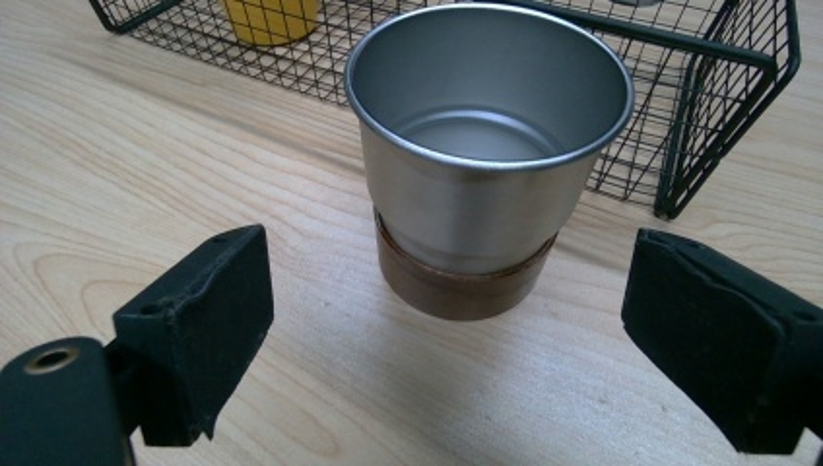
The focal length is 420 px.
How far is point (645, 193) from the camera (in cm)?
19.9
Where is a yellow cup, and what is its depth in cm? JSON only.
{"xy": [270, 22], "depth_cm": 26.7}
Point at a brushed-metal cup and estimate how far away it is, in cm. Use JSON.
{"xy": [490, 92], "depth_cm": 15.9}
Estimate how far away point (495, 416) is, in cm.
14.1
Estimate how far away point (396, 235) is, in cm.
13.8
